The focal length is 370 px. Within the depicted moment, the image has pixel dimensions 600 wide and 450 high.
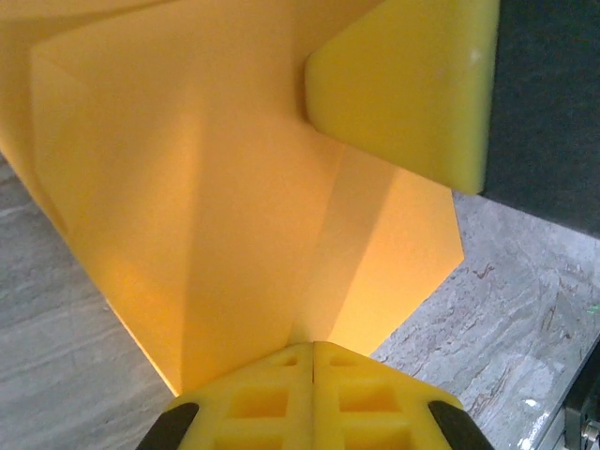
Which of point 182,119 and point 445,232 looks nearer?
point 182,119

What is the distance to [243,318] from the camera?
78 mm

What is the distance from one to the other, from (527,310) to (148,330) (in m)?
0.180

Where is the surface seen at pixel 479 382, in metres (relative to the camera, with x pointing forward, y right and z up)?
(0.161, 0.077, -0.069)

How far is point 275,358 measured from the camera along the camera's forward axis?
81 mm

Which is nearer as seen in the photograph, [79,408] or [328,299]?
[79,408]

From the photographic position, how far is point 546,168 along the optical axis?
5.1cm

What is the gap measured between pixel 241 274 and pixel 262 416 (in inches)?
1.11

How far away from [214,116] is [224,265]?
0.094ft

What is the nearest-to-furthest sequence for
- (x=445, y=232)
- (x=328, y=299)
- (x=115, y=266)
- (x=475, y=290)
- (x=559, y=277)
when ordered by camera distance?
(x=115, y=266)
(x=328, y=299)
(x=445, y=232)
(x=475, y=290)
(x=559, y=277)

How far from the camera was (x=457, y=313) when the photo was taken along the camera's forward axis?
0.452 feet

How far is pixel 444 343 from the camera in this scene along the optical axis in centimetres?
13.6

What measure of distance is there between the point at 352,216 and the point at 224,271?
0.036m

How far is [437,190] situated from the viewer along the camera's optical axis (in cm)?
11.5

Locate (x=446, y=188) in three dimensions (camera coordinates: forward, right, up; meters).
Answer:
(0.118, 0.046, 0.012)

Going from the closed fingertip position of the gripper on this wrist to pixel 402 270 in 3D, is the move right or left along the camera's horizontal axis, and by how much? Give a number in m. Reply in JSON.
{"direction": "right", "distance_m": 0.028}

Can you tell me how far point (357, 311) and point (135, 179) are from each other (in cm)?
6.7

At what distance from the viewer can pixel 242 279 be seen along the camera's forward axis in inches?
3.02

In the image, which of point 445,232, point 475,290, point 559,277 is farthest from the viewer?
point 559,277

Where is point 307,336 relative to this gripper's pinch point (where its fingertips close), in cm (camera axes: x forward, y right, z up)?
(-0.2, -0.1, 0.8)

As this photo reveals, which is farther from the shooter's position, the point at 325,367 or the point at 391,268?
the point at 391,268

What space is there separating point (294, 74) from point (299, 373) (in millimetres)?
61

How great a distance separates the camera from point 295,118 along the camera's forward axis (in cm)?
7.7

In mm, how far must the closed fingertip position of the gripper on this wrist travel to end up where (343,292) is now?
20

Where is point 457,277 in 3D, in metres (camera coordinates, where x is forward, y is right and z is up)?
(0.133, 0.056, -0.019)

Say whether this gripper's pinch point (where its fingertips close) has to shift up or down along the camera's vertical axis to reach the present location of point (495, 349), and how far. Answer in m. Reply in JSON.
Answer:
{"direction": "down", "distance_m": 0.021}

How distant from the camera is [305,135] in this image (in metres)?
0.080
